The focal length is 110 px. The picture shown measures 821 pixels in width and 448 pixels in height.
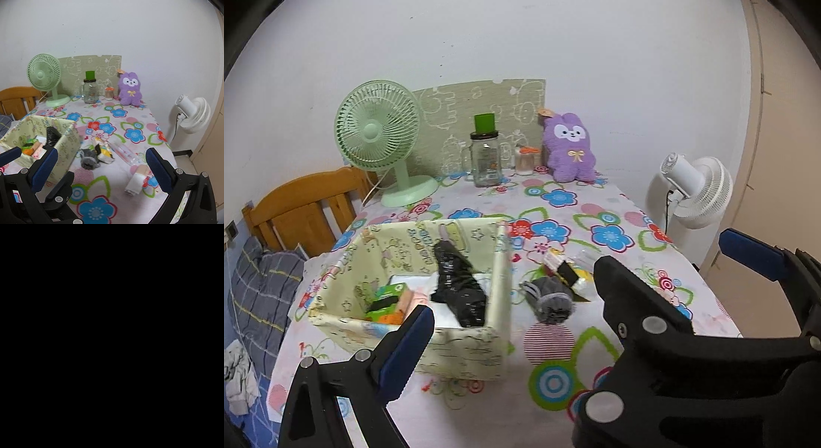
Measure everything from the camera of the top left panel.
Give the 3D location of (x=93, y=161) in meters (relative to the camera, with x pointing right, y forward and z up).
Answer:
(-0.044, 0.237, -0.122)

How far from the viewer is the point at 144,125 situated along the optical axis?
0.441 meters

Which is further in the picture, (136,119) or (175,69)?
(175,69)

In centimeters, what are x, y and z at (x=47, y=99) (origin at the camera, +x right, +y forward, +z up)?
(-43.2, 62.2, 9.0)

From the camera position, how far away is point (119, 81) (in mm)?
630

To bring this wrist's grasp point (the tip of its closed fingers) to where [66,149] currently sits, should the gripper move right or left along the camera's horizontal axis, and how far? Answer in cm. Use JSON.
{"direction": "left", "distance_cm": 9.5}

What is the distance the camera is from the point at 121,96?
608 mm

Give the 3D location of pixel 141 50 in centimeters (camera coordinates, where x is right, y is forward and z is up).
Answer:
(19.8, 59.3, 40.0)

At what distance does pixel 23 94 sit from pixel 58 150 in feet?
2.731

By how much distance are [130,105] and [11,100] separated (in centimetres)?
108.8

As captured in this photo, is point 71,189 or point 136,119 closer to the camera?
point 71,189

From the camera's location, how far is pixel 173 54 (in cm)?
58.7

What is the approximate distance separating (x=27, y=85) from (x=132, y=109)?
0.848 meters

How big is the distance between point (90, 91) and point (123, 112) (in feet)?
0.713

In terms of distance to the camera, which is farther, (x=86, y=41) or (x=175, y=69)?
(x=175, y=69)

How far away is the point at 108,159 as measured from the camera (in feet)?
0.840

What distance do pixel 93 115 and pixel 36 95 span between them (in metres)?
0.559

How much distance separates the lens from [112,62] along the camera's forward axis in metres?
0.637

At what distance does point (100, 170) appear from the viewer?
24.9 cm

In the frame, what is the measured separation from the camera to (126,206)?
6.35 inches

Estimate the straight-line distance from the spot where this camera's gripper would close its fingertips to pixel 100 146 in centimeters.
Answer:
14.7

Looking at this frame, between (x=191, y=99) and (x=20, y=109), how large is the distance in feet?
5.211

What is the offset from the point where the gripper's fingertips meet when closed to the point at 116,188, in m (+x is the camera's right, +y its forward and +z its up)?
(0.028, 0.078, -0.136)

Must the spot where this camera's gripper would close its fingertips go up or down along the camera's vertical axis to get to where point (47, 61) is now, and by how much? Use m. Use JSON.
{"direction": "up", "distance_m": 0.302}

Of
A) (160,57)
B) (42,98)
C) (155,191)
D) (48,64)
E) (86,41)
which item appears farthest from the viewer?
(42,98)

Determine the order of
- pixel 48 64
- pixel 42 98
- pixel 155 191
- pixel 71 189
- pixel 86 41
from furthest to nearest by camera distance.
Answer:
pixel 42 98
pixel 86 41
pixel 48 64
pixel 155 191
pixel 71 189

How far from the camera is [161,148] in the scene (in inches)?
12.73
